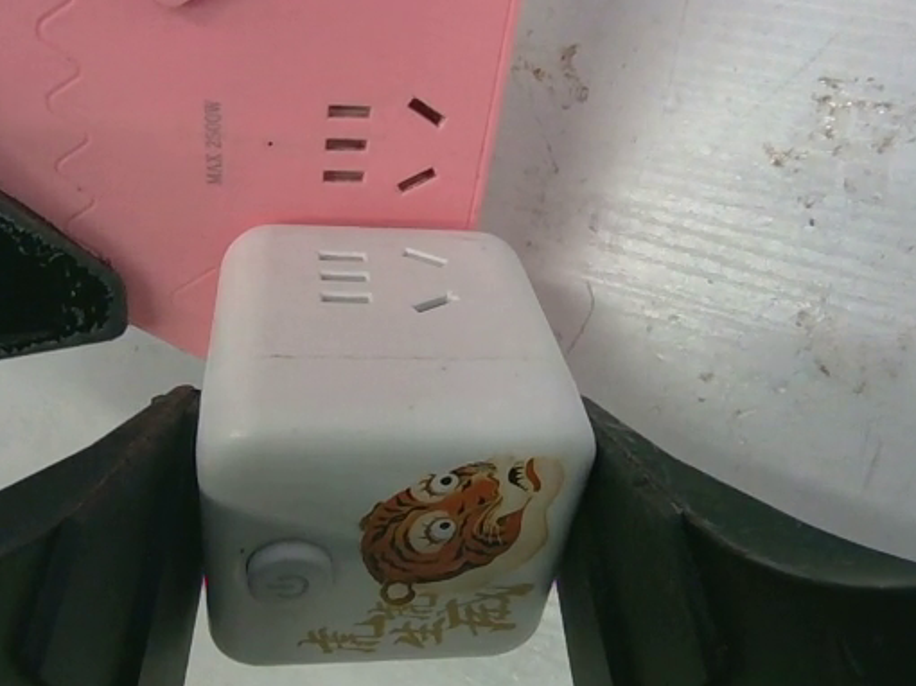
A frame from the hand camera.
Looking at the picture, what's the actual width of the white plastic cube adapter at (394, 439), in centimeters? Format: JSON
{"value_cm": 5.4}
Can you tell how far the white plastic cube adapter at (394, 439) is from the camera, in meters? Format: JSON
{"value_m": 0.104}
